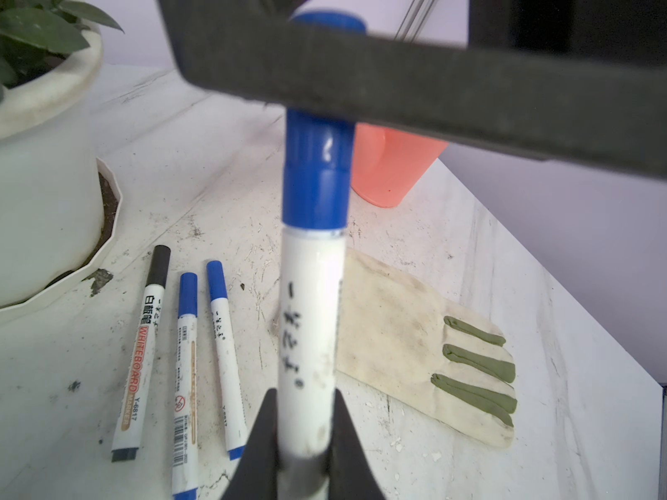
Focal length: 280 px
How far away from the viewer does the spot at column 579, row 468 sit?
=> 306 millimetres
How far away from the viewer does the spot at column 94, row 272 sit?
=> 197 millimetres
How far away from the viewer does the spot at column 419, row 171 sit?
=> 349 millimetres
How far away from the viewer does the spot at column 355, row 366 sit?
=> 249 millimetres
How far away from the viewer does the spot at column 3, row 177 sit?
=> 104 millimetres
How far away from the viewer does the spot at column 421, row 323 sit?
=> 300 millimetres
